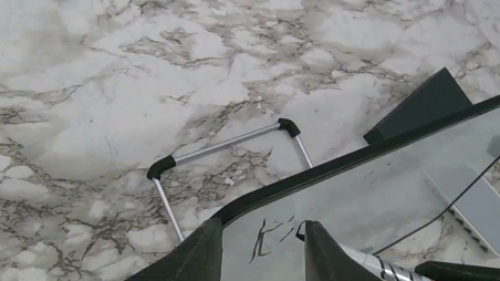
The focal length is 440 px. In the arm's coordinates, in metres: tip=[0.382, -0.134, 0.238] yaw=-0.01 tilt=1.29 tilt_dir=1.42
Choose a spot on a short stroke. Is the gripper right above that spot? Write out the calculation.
Short stroke: pixel (283, 235)
Spot straight below the gripper: (236, 246)
Offset right in the picture ≈ 0.030 m
Offset up in the picture ≈ 0.012 m
Picture right, in the arm's axes = (cos(yaw), sin(yaw)) = (cos(-0.01), sin(-0.01)) = (1.000, -0.010)
Picture up, in the arm's axes = (-sin(yaw), cos(yaw)) = (0.010, 1.000)
Move = offset right · picture right + offset up · picture up = 0.030 · (1.000, -0.010) + 0.012 · (0.010, 1.000) = (0.030, 0.012) m
New position = tip + move = (0.382, -0.134) + (0.030, 0.012) = (0.412, -0.122) m
Distance to move = √(0.030² + 0.012²) = 0.032 m
Lined up (within 0.02 m)? 0.032 ≥ 0.02, so no
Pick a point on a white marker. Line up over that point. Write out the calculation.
White marker: pixel (389, 271)
Spot straight below the gripper: (236, 246)
Offset right in the picture ≈ 0.080 m
Offset up in the picture ≈ -0.003 m
Picture right, in the arm's axes = (cos(yaw), sin(yaw)) = (cos(-0.01), sin(-0.01)) = (1.000, -0.010)
Picture up, in the arm's axes = (-sin(yaw), cos(yaw)) = (0.010, 1.000)
Move = offset right · picture right + offset up · picture up = 0.080 · (1.000, -0.010) + (-0.003) · (0.010, 1.000) = (0.080, -0.004) m
New position = tip + move = (0.382, -0.134) + (0.080, -0.004) = (0.462, -0.138) m
Distance to move = √(0.080² + (-0.004)²) = 0.080 m
Lined up before moving (within 0.02 m)? 0.080 ≥ 0.02, so no
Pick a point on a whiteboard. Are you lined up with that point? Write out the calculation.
Whiteboard: pixel (412, 183)
Spot straight below the gripper: (236, 246)
Offset right in the picture ≈ 0.126 m
Offset up in the picture ≈ 0.060 m
Picture right, in the arm's axes = (cos(yaw), sin(yaw)) = (cos(-0.01), sin(-0.01)) = (1.000, -0.010)
Picture up, in the arm's axes = (-sin(yaw), cos(yaw)) = (0.010, 1.000)
Move = offset right · picture right + offset up · picture up = 0.126 · (1.000, -0.010) + 0.060 · (0.010, 1.000) = (0.127, 0.059) m
New position = tip + move = (0.382, -0.134) + (0.127, 0.059) = (0.509, -0.075) m
Distance to move = √(0.127² + 0.059²) = 0.140 m
Lined up (within 0.02 m)? 0.140 ≥ 0.02, so no
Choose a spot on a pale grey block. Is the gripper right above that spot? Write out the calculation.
Pale grey block: pixel (483, 216)
Spot straight below the gripper: (236, 246)
Offset right in the picture ≈ 0.356 m
Offset up in the picture ≈ 0.105 m
Picture right, in the arm's axes = (cos(yaw), sin(yaw)) = (cos(-0.01), sin(-0.01)) = (1.000, -0.010)
Picture up, in the arm's axes = (-sin(yaw), cos(yaw)) = (0.010, 1.000)
Move = offset right · picture right + offset up · picture up = 0.356 · (1.000, -0.010) + 0.105 · (0.010, 1.000) = (0.357, 0.101) m
New position = tip + move = (0.382, -0.134) + (0.357, 0.101) = (0.739, -0.033) m
Distance to move = √(0.357² + 0.101²) = 0.371 m
Lined up (within 0.02 m)? 0.371 ≥ 0.02, so no
